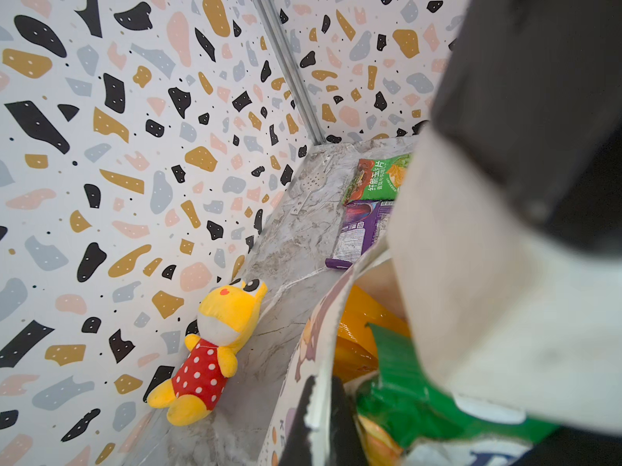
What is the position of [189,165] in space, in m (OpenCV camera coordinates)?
(-0.216, -0.112, 0.489)

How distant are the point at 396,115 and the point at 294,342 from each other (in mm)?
566

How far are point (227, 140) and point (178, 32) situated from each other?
0.169 metres

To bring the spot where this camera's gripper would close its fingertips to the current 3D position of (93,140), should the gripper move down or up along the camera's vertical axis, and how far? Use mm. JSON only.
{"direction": "up", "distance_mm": 171}

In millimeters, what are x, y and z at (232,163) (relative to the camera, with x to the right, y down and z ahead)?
(-162, -133, 563)

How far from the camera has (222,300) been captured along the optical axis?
40.1 cm

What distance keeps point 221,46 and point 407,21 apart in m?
0.367

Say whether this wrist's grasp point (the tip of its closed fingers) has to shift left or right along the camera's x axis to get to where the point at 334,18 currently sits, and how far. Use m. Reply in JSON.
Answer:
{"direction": "right", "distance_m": 0.048}

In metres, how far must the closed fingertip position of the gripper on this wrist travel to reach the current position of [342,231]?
0.391

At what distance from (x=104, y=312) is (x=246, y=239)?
27.6cm

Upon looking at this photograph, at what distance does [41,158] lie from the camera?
33.8 cm

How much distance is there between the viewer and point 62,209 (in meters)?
0.354

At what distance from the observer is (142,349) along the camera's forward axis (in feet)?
1.428

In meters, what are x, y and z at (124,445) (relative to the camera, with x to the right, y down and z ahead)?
(-0.293, 0.314, 0.415)

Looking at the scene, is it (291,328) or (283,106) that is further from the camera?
(283,106)

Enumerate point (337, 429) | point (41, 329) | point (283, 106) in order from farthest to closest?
point (283, 106), point (41, 329), point (337, 429)

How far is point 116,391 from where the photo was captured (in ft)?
1.338

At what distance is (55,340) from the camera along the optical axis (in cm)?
35.1

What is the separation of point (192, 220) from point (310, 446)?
19.37 inches

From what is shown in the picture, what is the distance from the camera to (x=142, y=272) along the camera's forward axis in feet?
1.418

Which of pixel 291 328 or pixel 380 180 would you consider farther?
pixel 380 180

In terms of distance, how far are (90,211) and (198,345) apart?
22.8 centimetres

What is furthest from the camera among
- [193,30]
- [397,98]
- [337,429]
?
[397,98]

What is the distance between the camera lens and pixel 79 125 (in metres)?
0.366

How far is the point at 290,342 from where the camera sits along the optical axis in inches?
15.89

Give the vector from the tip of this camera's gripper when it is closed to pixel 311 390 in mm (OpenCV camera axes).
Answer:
(-5, -12, -17)
